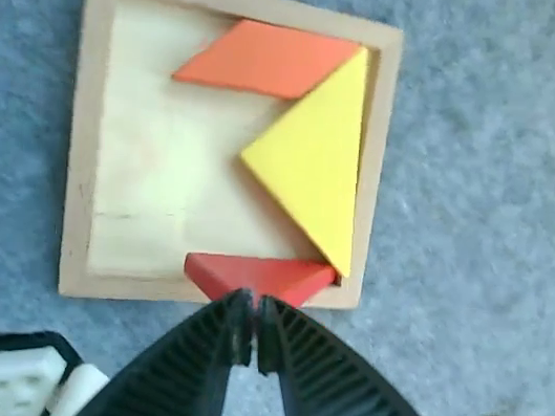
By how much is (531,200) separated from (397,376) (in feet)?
0.429

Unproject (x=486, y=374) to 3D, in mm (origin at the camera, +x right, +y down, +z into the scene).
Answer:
(128, 103, 296)

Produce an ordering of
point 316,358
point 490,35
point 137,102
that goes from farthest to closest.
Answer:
1. point 490,35
2. point 137,102
3. point 316,358

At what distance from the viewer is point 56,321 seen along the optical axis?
0.689 feet

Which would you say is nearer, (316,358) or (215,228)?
(316,358)

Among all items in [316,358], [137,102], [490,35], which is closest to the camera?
[316,358]

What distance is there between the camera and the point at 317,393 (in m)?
0.091

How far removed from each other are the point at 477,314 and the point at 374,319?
70 millimetres

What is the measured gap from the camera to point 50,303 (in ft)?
0.683

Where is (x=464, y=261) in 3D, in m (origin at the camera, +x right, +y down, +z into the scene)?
(0.107, 0.031, 0.277)

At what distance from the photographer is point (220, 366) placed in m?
0.103

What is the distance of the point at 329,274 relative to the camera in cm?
23.0

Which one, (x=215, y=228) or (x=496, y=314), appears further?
(x=496, y=314)

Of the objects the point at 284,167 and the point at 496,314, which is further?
the point at 496,314

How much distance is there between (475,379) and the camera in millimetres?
294

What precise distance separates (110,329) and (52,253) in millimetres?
44

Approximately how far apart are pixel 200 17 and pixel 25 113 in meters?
0.083

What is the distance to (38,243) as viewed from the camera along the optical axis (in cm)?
20.3

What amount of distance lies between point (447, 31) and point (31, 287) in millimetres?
234

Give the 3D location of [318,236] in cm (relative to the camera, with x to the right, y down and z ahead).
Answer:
(2.0, 1.4, 23.0)

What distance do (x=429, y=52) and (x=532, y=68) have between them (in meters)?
0.069

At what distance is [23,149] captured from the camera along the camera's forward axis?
0.642 feet

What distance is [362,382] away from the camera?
0.311 feet
